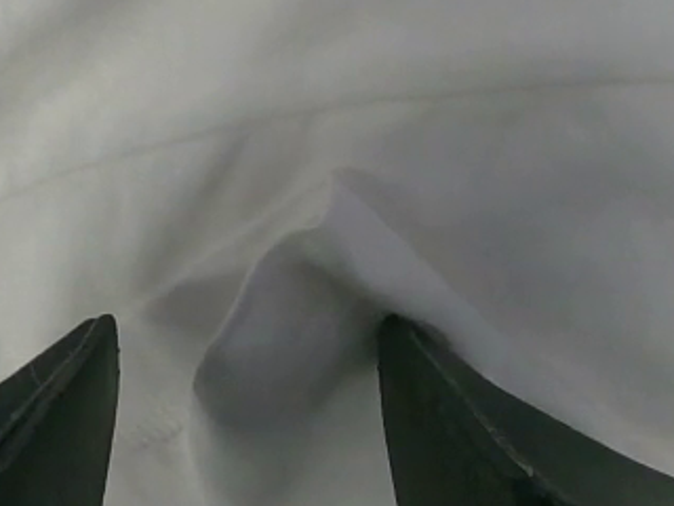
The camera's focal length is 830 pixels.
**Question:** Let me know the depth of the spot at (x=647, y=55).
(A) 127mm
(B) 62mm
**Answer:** A

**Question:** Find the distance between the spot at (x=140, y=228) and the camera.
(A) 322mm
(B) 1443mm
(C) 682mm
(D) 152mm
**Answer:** D

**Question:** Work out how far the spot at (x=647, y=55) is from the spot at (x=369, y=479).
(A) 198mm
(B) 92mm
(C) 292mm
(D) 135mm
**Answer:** B

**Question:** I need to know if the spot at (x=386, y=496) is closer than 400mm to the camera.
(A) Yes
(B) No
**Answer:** A

